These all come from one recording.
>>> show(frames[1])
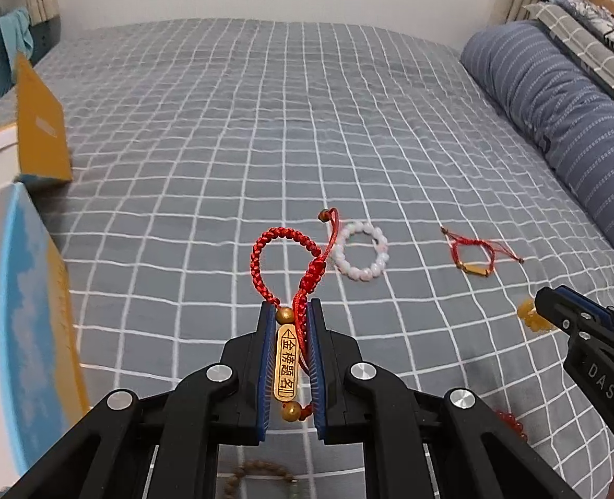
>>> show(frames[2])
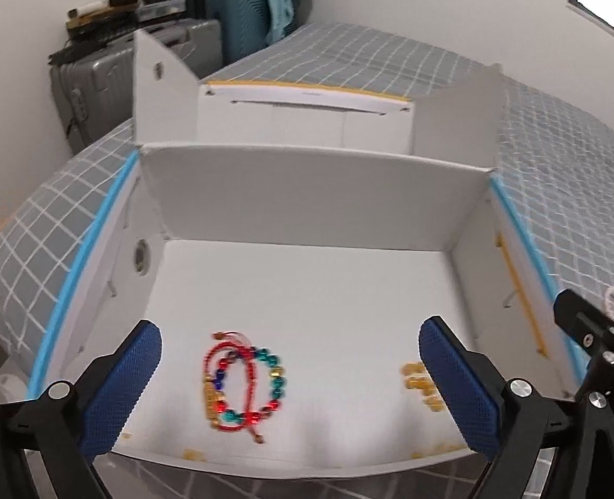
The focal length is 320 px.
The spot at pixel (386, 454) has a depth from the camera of 21.5 cm.
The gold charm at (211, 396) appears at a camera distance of 23.1 cm.
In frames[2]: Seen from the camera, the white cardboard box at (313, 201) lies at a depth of 29.9 cm.
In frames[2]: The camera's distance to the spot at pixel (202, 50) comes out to 72.1 cm.
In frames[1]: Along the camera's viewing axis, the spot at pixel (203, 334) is 25.4 cm out.
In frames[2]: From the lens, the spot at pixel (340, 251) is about 34.5 cm away.
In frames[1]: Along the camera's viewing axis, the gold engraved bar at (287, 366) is 11.0 cm out.
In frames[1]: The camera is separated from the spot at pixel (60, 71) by 63.6 cm.
